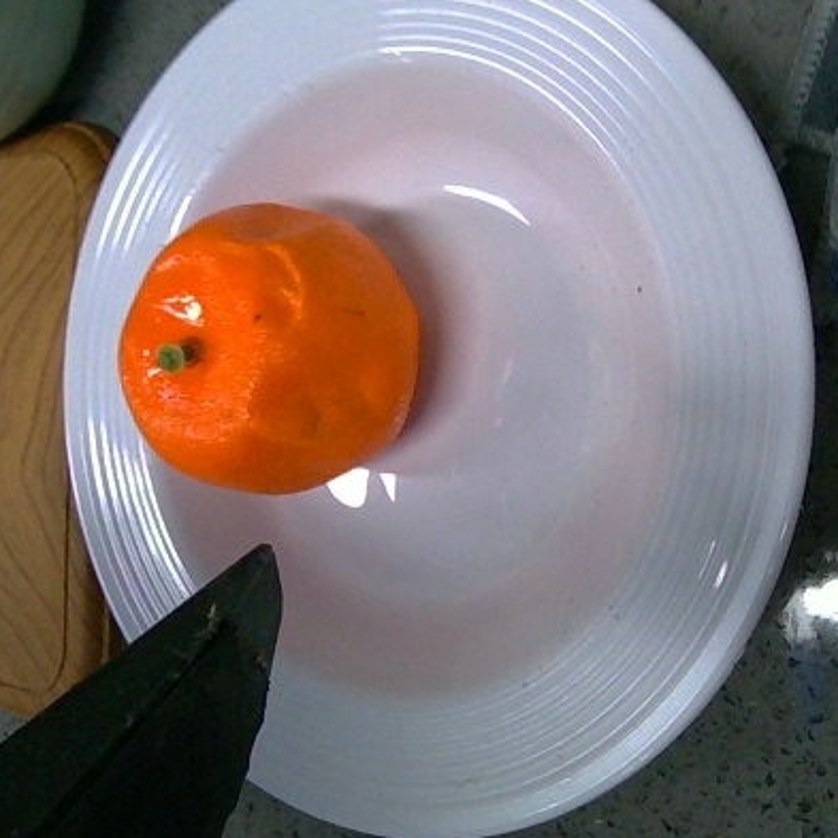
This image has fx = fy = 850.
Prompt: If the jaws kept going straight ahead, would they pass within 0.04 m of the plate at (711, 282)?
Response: yes

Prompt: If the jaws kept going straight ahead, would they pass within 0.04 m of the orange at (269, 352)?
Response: no

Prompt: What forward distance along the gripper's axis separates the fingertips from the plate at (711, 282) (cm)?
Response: 8.2 cm

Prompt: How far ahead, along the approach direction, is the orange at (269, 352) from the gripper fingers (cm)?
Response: 8.9 cm

